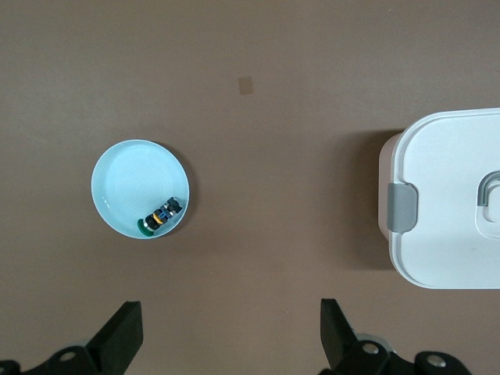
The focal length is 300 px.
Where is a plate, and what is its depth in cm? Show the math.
Pixel: (137, 175)
Edge pixels: (140, 140), (140, 238)
Span in the image = 238 − 140 = 98 px
Real span ≈ 18.4 cm
Distance from the camera = focal length × real span ÷ span in the image = 300 × 18.4 ÷ 98 = 56.3 cm
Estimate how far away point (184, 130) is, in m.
0.545
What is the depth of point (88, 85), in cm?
54.4
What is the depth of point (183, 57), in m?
0.524
